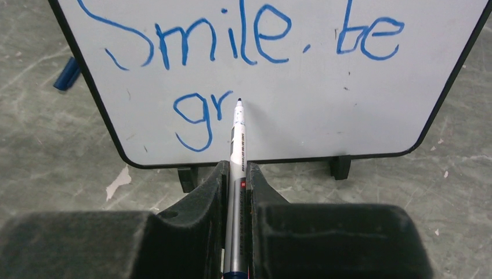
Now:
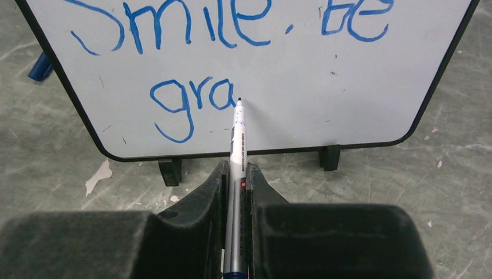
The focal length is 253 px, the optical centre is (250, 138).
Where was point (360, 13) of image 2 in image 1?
[372, 35]
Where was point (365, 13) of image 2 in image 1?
[378, 34]
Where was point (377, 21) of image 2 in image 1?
[389, 41]
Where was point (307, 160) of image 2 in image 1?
[318, 169]
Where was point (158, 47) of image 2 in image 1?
[184, 64]
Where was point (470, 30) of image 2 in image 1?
[474, 45]
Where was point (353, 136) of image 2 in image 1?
[363, 147]
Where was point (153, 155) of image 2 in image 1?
[172, 163]
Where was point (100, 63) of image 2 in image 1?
[129, 77]
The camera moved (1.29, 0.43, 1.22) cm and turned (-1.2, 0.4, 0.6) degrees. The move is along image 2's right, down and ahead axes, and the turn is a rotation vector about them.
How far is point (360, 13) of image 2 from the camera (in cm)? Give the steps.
Match in image 1: (372, 35)
Lens distortion: small
With the camera's turn undone = (372, 35) rotated by (1.2, -0.4, -0.6) degrees = (370, 28)
Shift in y = 28 - 13 = 15 px
Pixels from centre = 28 - 138 = -110 px
Depth = (focal length * move down - pixels from centre * move ahead) / shift = (253 * 0.43 - (-110) * 1.22) / 15 = (108.79 - (-134.2)) / 15 = 242.99 / 15 = 16.2 cm
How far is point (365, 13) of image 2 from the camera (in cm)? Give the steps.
Match in image 1: (378, 34)
Lens distortion: small
With the camera's turn undone = (378, 34) rotated by (1.2, -0.4, -0.6) degrees = (376, 27)
Shift in y = 27 - 13 = 14 px
Pixels from centre = 27 - 138 = -111 px
Depth = (focal length * move down - pixels from centre * move ahead) / shift = (253 * 0.43 - (-111) * 1.22) / 14 = (108.79 - (-135.42)) / 14 = 244.21 / 14 = 17.4 cm
